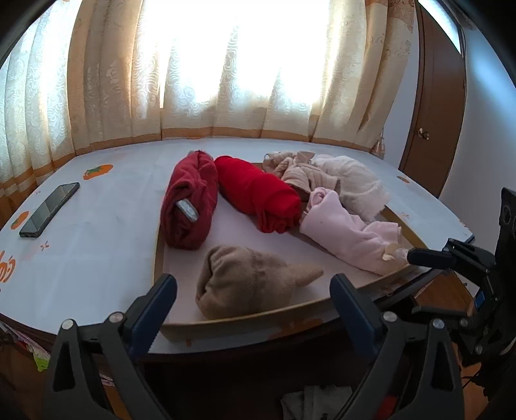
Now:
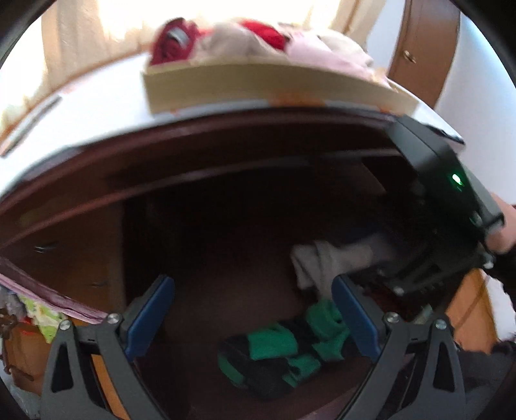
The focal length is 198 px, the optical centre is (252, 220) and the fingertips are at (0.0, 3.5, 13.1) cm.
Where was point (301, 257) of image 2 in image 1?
[288, 401]
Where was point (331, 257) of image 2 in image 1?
[313, 403]
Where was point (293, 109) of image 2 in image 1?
[293, 335]
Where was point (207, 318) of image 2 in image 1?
out of view
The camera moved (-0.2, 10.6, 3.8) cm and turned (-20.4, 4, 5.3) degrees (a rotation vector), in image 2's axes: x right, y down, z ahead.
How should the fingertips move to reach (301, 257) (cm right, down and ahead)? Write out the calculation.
Same point in image 1: (288, 401)
Lens distortion: too large to triangulate
Estimated depth: about 18.8 cm
Right of the camera: about 4.8 cm
Down from the camera: about 3.6 cm
Offset = (right, down, depth) - fingertips = (4.8, 3.6, 18.8) - (0.0, 3.5, 13.1) = (4.8, 0.1, 5.7) cm
Between the fingers? no
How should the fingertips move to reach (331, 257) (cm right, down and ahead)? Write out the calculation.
Same point in image 1: (313, 403)
Lens distortion: too large to triangulate
Estimated depth: about 18.1 cm
Right of the camera: about 7.7 cm
Down from the camera: about 3.6 cm
Offset = (right, down, depth) - fingertips = (7.7, 3.6, 18.1) - (0.0, 3.5, 13.1) = (7.7, 0.1, 5.0) cm
Between the fingers? no
